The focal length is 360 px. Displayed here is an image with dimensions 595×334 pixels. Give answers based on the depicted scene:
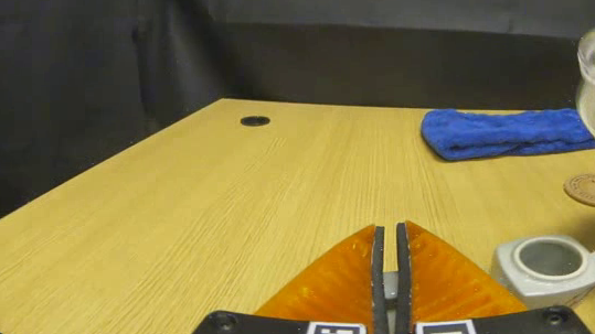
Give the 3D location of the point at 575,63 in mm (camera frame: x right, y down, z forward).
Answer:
(536, -203, 499)

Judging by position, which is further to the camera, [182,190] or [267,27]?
[267,27]

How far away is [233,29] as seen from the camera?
68.8 centimetres

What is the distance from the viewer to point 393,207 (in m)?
0.340

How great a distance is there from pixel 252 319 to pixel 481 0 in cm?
67.0

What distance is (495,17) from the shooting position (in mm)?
515

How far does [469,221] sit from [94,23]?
821 millimetres

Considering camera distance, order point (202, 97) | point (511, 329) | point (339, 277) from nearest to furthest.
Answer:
point (511, 329) < point (339, 277) < point (202, 97)

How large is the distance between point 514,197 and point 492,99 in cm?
36.4

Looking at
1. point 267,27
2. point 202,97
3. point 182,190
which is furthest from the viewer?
point 202,97

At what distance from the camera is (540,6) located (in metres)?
0.473

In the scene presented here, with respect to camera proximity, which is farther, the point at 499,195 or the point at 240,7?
the point at 240,7

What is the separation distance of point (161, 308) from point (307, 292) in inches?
6.51

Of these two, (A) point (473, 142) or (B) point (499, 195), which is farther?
(A) point (473, 142)

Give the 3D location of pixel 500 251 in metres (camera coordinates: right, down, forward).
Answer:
(0.113, 0.064, 0.179)

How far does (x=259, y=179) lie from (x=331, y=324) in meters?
0.334

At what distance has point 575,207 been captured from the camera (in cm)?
27.9

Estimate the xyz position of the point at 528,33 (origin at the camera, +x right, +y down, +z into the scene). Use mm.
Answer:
(425, -268, 506)

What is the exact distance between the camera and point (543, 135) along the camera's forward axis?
394mm

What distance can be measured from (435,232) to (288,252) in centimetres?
12.7

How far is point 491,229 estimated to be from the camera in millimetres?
281

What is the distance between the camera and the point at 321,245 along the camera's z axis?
0.291 m

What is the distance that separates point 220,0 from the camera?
673mm
